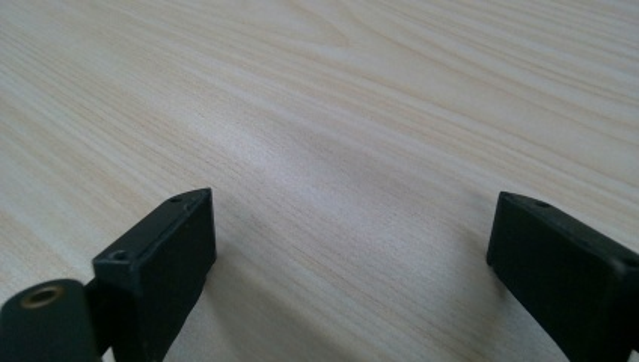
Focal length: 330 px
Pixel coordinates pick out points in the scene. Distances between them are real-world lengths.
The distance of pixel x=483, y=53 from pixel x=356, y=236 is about 0.10 metres.
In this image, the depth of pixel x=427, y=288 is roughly 0.10 metres.
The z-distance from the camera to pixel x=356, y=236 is 0.11 metres.
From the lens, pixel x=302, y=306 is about 0.10 metres away.
